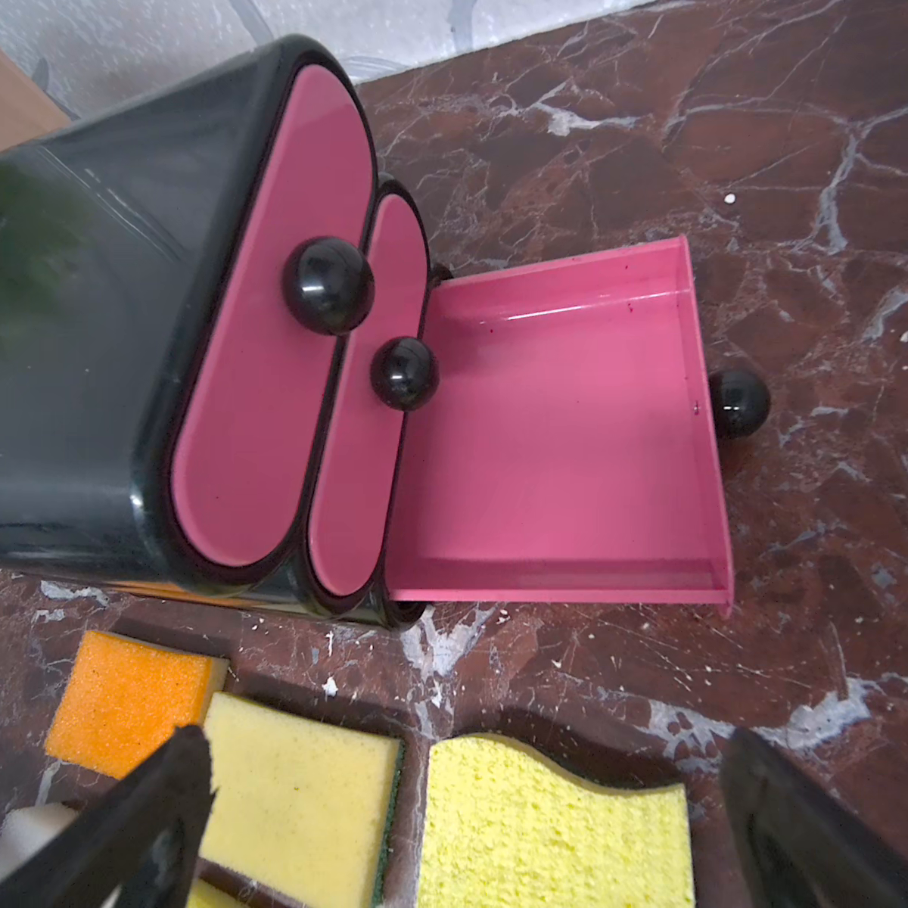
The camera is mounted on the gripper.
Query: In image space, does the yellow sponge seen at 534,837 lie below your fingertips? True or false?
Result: true
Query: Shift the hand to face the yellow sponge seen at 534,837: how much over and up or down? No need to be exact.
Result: 3 cm right; 14 cm down
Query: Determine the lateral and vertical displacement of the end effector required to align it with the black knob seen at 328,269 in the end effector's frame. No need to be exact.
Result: 4 cm left; 6 cm up
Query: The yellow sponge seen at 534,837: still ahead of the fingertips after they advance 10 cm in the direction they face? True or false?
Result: false
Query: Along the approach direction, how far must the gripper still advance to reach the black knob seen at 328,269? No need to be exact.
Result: around 11 cm
